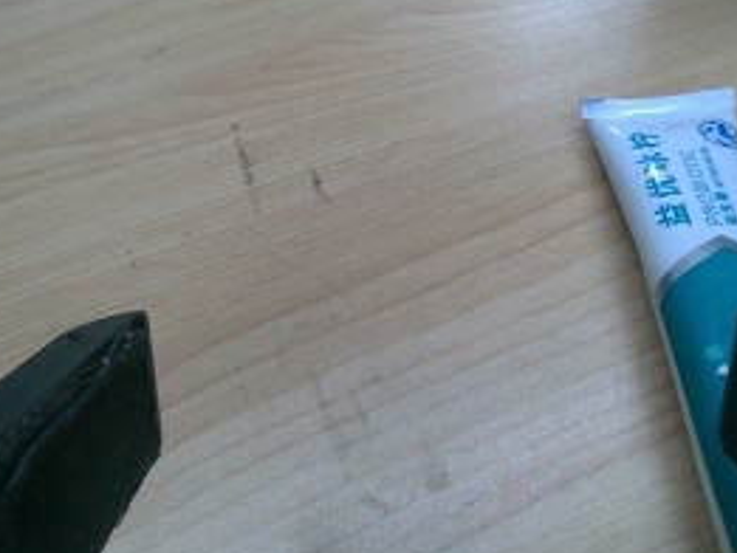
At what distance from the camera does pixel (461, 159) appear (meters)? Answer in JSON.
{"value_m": 0.198}

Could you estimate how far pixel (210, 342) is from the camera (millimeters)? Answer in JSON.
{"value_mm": 173}

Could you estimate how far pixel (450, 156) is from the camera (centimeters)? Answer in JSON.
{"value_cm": 19.9}

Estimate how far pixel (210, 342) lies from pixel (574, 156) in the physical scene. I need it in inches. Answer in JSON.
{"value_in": 4.9}

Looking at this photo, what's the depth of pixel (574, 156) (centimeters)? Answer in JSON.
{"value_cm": 19.3}

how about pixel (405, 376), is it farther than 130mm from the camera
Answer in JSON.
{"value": true}

